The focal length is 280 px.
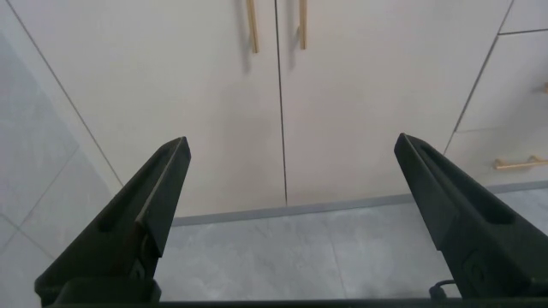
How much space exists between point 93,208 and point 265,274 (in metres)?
0.475

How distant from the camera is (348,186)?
76.5 centimetres

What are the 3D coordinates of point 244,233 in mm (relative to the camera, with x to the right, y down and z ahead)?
(-90, 249, 901)

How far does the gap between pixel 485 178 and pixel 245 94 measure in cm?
72.4

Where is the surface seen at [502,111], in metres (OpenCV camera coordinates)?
(0.525, -0.102, 0.624)

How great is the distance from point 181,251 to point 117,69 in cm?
59.2

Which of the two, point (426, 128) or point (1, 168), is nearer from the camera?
point (1, 168)

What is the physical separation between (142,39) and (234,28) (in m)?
0.155

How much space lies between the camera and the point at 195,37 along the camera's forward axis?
1.533 ft

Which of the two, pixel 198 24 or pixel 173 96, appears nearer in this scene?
pixel 198 24

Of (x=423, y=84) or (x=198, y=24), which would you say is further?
(x=423, y=84)

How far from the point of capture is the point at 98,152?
61.8 cm

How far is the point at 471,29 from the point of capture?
492 millimetres

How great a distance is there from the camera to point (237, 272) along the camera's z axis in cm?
80.5

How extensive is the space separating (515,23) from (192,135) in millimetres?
650

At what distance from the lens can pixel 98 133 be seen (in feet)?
1.908

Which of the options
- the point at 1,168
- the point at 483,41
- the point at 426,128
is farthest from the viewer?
the point at 426,128

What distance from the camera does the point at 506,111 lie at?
62.6cm

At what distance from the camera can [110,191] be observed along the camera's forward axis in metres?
0.707

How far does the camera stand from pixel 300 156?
0.677 m

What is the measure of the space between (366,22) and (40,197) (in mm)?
652

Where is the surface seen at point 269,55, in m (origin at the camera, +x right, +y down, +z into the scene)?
(-0.005, -0.181, 0.498)

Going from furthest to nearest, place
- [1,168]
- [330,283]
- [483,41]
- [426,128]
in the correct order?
[330,283], [426,128], [483,41], [1,168]
